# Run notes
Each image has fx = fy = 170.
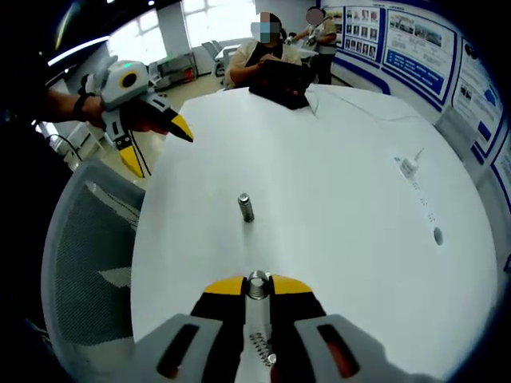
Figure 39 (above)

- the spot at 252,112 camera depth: 17.1 inches
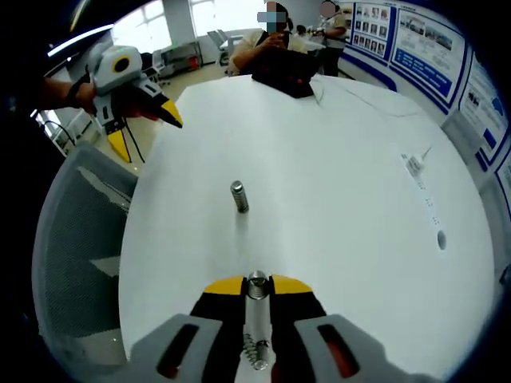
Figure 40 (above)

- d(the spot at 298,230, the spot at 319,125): 9.7 inches
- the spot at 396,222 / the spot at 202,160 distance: 13.9 inches
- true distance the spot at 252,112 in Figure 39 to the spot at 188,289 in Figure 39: 17.7 inches
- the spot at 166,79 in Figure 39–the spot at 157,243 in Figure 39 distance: 175.9 inches
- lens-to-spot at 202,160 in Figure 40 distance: 11.3 inches
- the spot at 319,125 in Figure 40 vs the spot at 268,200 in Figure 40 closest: the spot at 268,200 in Figure 40
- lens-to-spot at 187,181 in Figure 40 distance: 10.5 inches
